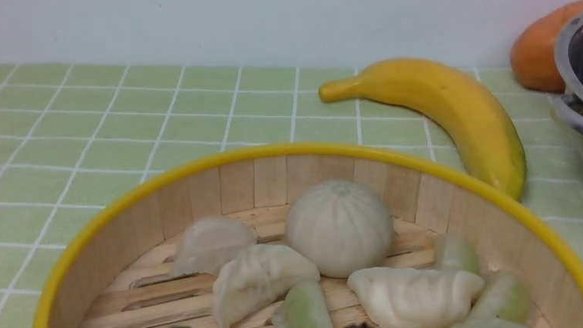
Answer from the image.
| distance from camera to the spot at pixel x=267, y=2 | 0.559 metres. |
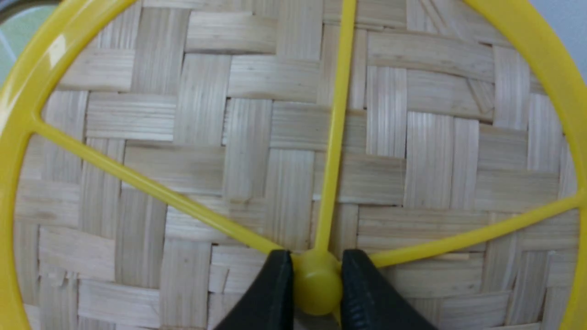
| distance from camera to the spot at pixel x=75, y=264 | 0.114 metres. |
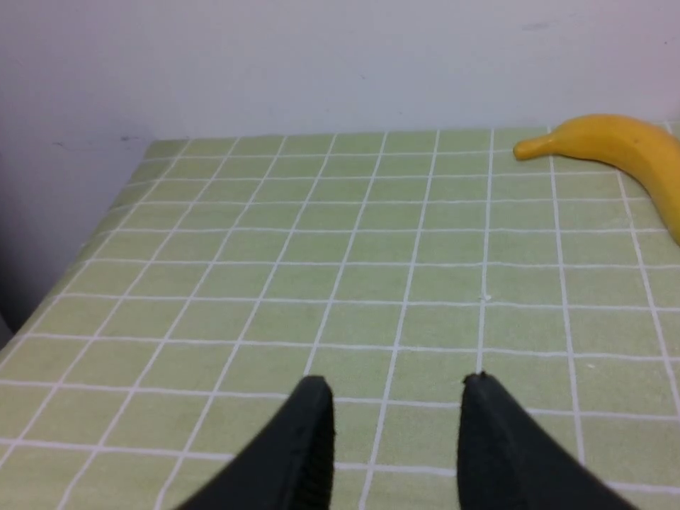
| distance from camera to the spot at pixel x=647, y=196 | 0.434 metres. |
